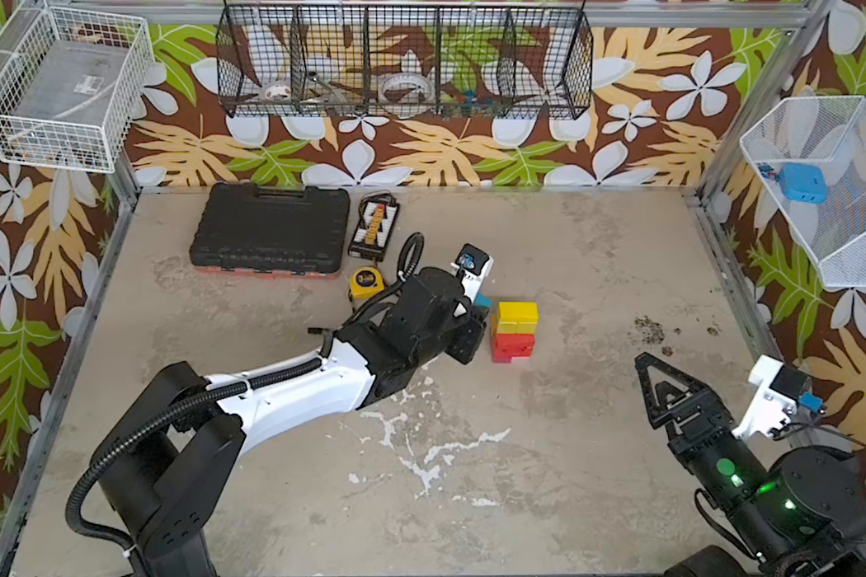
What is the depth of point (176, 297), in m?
1.080
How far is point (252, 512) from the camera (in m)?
0.840
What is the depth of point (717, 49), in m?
1.021
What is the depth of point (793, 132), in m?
1.017
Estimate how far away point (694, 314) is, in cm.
104.5
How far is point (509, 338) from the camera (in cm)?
95.3
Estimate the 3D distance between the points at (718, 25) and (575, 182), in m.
0.389
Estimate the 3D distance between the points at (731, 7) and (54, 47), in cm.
106.4
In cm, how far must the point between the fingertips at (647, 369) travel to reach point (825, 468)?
19.8
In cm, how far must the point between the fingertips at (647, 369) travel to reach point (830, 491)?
21.2
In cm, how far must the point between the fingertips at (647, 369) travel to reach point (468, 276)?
22.6
